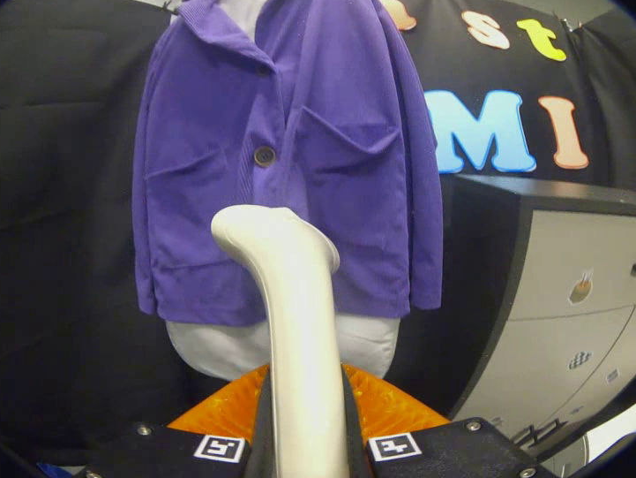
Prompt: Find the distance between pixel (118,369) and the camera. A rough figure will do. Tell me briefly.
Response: Around 0.63 m.

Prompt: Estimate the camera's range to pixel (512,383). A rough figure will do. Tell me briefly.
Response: 0.31 m, roughly.

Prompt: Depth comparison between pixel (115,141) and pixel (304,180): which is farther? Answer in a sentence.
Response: Pixel (115,141) is further away.

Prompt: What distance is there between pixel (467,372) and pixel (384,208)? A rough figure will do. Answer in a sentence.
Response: The distance is about 0.32 m.

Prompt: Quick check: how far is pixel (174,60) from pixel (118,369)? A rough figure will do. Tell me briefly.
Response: 0.94 m

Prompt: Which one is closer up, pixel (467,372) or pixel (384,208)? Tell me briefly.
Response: Pixel (384,208), I think.

